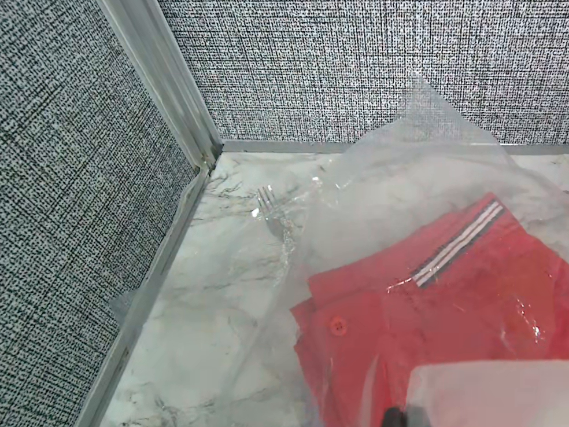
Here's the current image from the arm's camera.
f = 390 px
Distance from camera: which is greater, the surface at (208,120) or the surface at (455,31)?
surface at (208,120)

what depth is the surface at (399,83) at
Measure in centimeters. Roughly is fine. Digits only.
49

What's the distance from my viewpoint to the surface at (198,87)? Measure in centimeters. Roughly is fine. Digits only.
59

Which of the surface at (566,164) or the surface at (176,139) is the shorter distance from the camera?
surface at (566,164)

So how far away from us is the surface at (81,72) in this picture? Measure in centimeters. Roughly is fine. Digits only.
47

